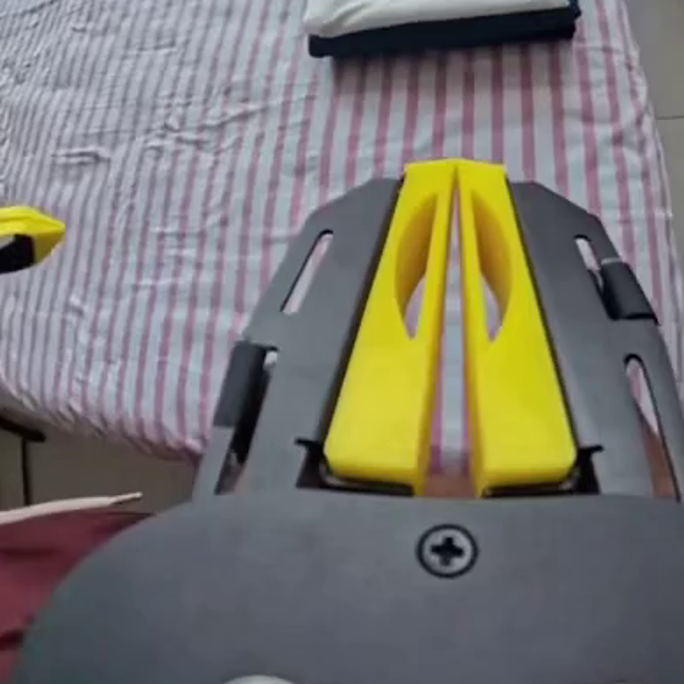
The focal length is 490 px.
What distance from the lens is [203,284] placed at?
0.631m

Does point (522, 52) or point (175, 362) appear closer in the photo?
point (522, 52)

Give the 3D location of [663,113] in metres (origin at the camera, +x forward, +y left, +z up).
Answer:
(0.918, -0.768, 0.505)

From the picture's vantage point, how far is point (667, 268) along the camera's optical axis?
45.3 centimetres

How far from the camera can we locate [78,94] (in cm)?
72.9

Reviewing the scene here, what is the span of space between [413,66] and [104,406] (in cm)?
61.8

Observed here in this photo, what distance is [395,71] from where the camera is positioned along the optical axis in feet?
1.773

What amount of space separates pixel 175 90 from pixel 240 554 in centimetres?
75.1

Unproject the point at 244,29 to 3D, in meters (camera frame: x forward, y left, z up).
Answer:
(0.624, 0.164, 0.438)

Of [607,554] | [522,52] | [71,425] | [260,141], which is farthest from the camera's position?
[71,425]

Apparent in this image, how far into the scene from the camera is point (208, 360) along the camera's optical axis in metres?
0.623

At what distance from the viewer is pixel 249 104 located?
2.018 ft

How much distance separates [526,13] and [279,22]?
0.365 metres

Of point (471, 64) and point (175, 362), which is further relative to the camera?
point (175, 362)

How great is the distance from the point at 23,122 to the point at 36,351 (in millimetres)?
413

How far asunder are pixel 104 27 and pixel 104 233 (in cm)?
39.3

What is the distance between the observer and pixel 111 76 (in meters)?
0.706

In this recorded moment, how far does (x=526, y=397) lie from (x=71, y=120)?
89.3cm

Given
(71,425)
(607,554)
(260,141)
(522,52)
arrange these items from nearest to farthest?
(607,554) → (522,52) → (260,141) → (71,425)

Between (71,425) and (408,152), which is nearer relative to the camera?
(408,152)

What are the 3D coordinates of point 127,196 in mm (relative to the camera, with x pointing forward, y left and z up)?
(676, 317, 188)

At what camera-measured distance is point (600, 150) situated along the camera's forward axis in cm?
46.2

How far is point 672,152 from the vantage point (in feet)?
3.014
